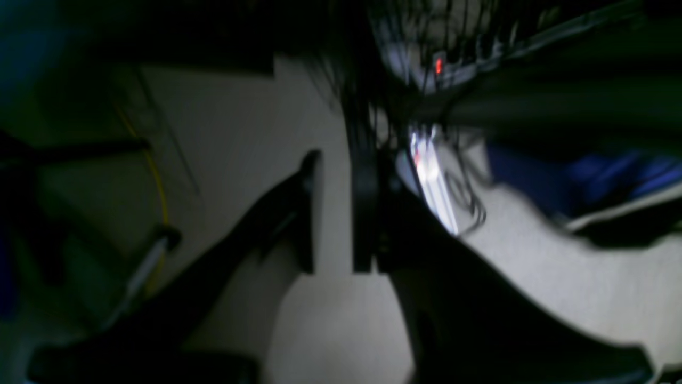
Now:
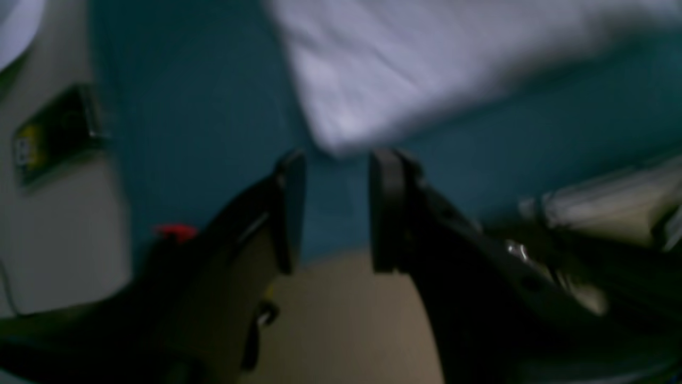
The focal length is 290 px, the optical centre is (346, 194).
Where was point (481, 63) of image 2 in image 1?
out of view
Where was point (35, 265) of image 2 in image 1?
out of view
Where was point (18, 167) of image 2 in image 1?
out of view
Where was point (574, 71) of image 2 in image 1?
out of view
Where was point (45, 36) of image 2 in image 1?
out of view
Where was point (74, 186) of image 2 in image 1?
out of view
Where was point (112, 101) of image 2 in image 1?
out of view
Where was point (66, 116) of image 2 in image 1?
out of view
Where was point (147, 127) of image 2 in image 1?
out of view
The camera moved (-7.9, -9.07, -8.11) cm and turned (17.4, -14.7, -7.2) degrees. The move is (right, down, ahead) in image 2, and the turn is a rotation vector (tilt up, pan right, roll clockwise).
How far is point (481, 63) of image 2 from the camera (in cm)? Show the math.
Match in image 1: out of view, so can't triangulate
Depth by eye ≈ 17.8 cm
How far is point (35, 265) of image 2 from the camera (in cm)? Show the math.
Match in image 1: out of view, so can't triangulate
Depth by eye ≈ 32.3 cm
